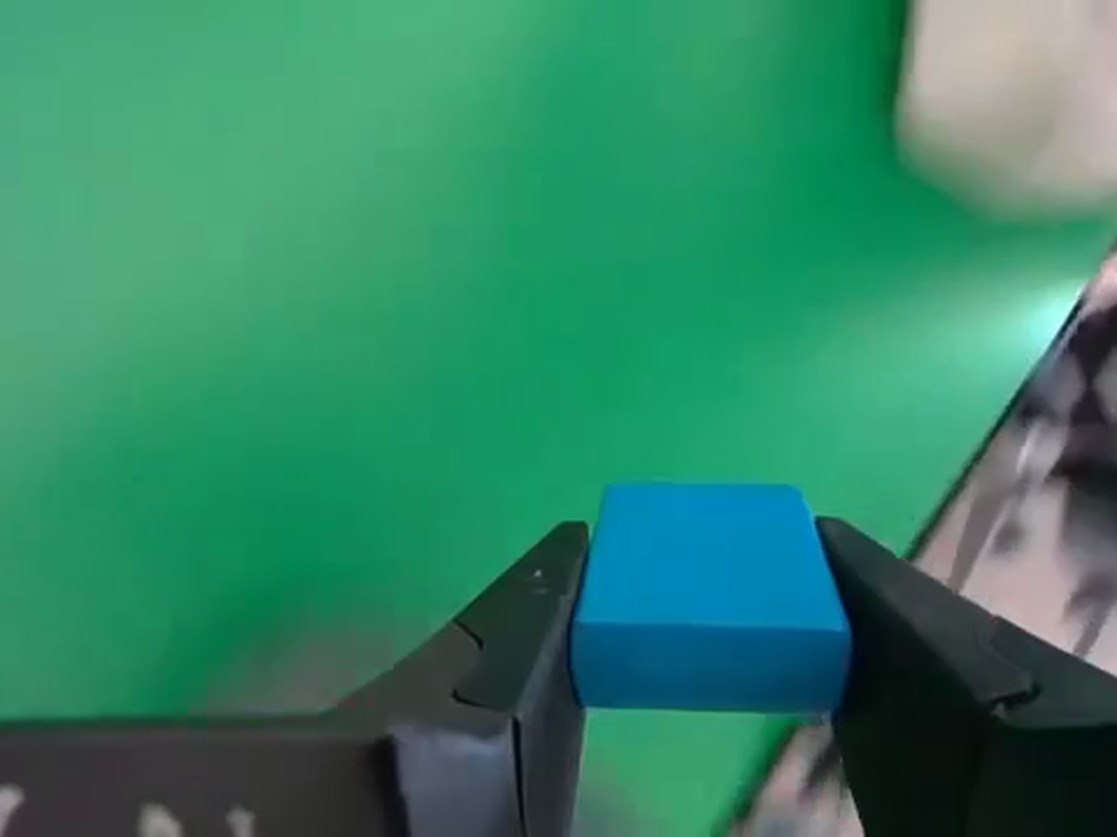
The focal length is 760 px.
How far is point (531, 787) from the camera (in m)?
0.063
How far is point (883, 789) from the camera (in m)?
0.075
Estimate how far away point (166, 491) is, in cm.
20.9
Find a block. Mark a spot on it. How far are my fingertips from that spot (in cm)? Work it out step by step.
Where the fingertips would meet: at (692, 556), depth ≈ 11.0 cm
Block: at (706, 628), depth ≈ 7.8 cm
Ahead = object depth - fingertip depth = 7.8 - 11.0 = -3.2 cm
Right of the fingertips ≈ -0.1 cm
Down from the fingertips ≈ 0.2 cm
Distance = √(ahead² + right² + down²) = √((-3.2)² + (-0.1)² + 0.2²) = 3.2 cm
